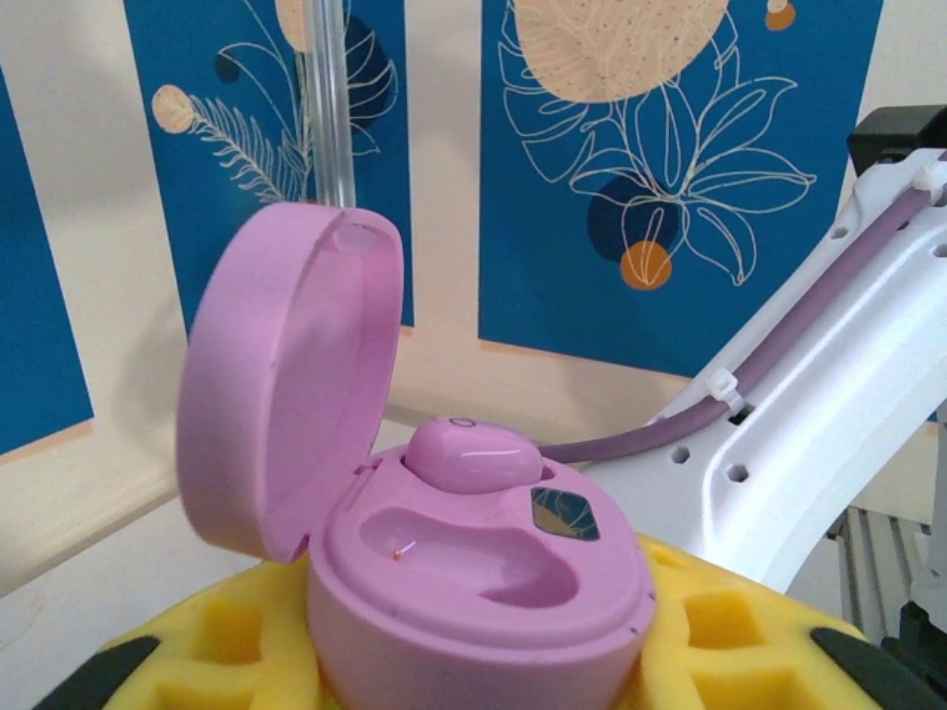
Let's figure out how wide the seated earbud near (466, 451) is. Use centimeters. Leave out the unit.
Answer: 1.1
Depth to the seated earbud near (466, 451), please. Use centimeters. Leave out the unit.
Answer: 8.3
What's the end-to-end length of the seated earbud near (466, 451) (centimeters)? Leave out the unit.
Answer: 2.1
